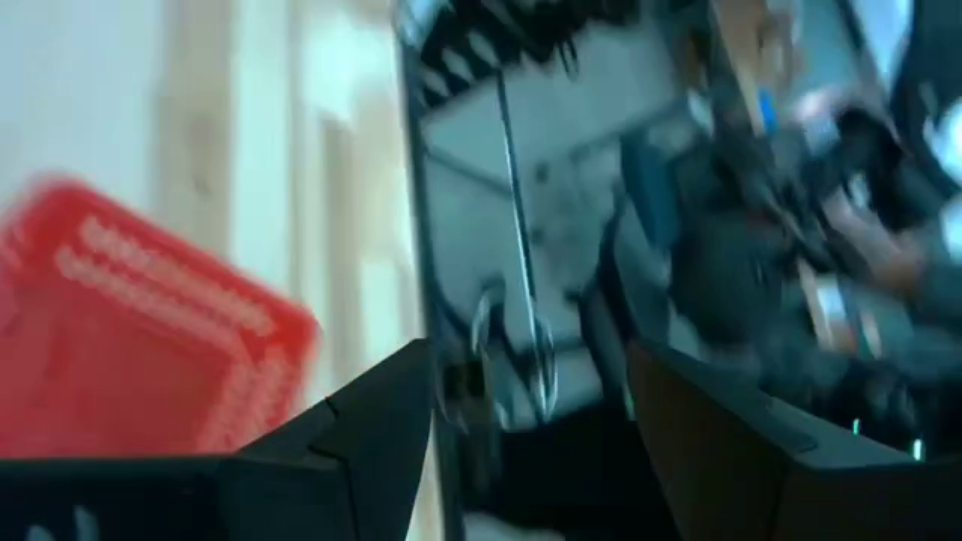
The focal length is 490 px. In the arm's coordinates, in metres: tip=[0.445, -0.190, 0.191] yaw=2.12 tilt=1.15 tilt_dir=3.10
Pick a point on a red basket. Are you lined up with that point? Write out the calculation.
Red basket: at (136, 346)
Spot straight below the gripper: (176, 450)
Offset right in the picture ~ -0.030 m
Offset up in the picture ~ 0.039 m
Picture right, in the arm's axes = (cos(yaw), sin(yaw)) = (cos(2.12), sin(2.12)) = (-0.522, 0.853)
Picture up, in the arm's axes = (-sin(yaw), cos(yaw)) = (-0.853, -0.522)
Move = offset right * picture right + offset up * picture up = -0.030 * (-0.522, 0.853) + 0.039 * (-0.853, -0.522) = (-0.018, -0.046) m
New position = tip + move = (0.445, -0.190) + (-0.018, -0.046) = (0.427, -0.236) m
Distance to move = sqrt((-0.018)**2 + (-0.046)**2) = 0.049 m
Lined up (within 0.02 m)? 0.049 >= 0.02, so no
